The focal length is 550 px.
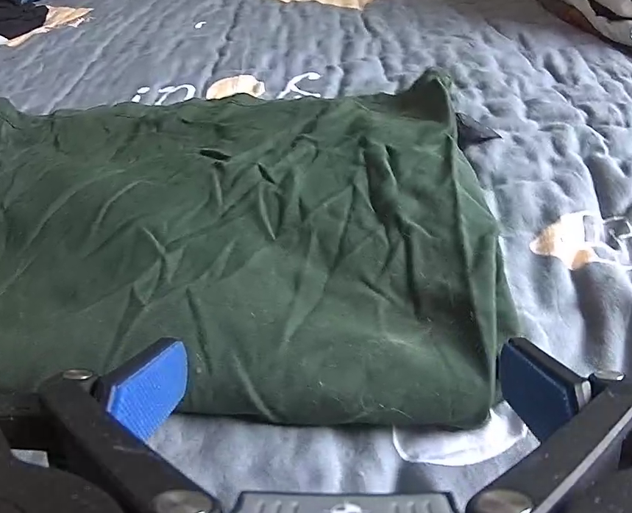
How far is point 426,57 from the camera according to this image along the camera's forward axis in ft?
1.816

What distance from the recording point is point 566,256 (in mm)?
311

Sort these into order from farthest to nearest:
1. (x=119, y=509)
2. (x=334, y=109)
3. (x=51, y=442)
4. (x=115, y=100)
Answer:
(x=115, y=100) > (x=334, y=109) > (x=51, y=442) > (x=119, y=509)

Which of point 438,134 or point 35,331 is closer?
point 35,331

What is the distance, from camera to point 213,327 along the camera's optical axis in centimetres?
24.4

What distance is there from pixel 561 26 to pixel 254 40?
40.1 cm

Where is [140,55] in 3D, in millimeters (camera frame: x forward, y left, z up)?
(613, 217, 242)

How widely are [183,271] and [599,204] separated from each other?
0.912 feet

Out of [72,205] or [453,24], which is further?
[453,24]

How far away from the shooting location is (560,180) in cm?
36.5

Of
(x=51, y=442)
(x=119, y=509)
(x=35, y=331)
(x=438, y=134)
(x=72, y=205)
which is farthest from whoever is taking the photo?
(x=438, y=134)

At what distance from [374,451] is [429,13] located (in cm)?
62.5

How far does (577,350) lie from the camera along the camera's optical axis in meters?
0.262

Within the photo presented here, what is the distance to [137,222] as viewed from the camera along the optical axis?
307 mm

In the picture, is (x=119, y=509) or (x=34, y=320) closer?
(x=119, y=509)

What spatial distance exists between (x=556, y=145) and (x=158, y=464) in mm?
405

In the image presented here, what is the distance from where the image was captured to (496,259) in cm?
28.4

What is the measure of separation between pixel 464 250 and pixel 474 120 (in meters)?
0.179

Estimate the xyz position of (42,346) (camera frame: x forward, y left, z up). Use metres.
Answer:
(0.237, 0.131, -0.045)

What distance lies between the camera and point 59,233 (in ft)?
1.023

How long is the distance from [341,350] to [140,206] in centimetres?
16.0

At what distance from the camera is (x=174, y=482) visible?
0.064 metres

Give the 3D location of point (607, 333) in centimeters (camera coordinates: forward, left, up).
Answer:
(26.3, -15.6, -4.4)
